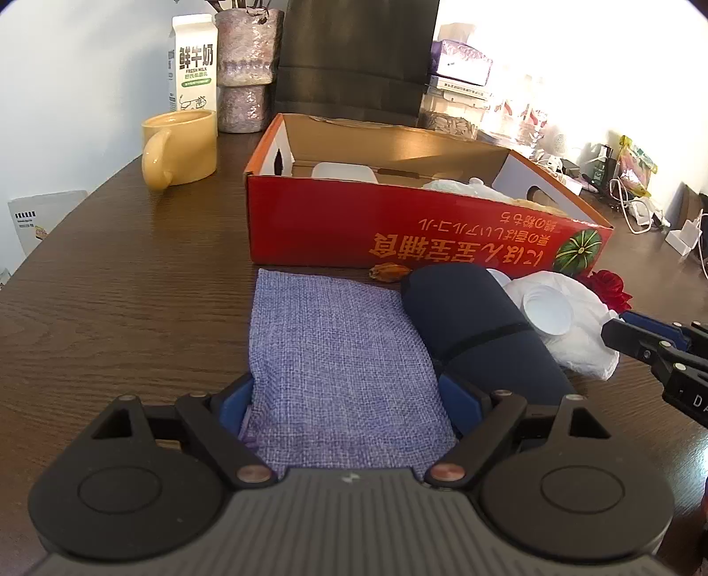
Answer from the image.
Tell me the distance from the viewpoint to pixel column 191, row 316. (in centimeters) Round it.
Close to 19 centimeters.

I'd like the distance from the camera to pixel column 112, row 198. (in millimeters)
The camera is 306 millimeters from pixel column 112, row 198.

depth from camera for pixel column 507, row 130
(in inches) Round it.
Approximately 24 inches.

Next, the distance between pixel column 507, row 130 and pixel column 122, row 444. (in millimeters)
It comes to 775 millimeters.

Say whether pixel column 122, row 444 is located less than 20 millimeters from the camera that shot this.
no

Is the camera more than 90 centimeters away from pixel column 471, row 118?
no

